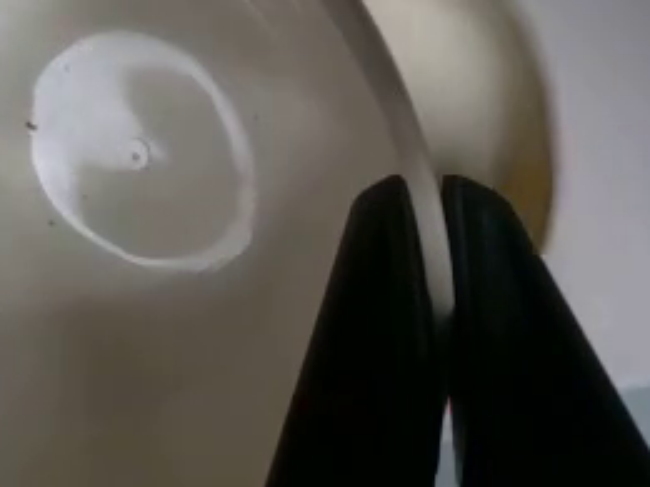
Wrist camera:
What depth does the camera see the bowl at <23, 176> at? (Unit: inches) 6.9 inches
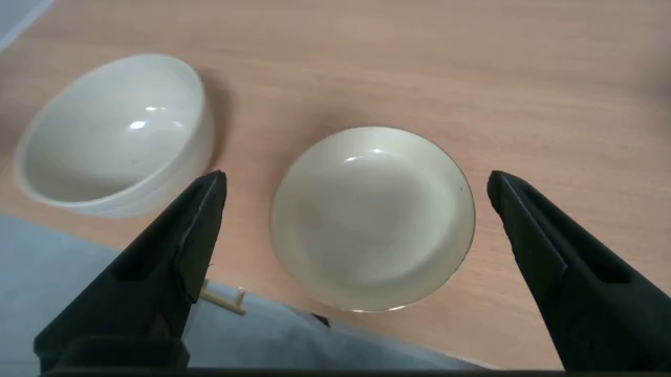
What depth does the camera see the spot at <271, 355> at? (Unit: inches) 35.2 inches
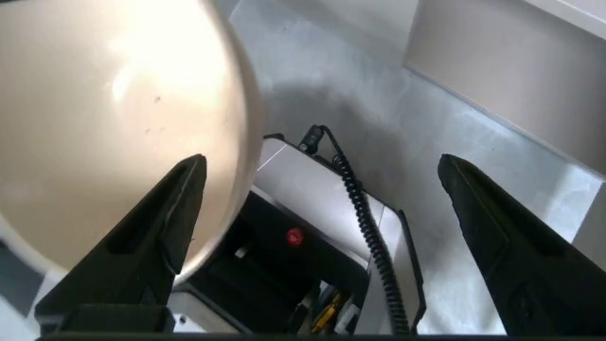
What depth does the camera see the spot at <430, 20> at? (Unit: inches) 20.3 inches
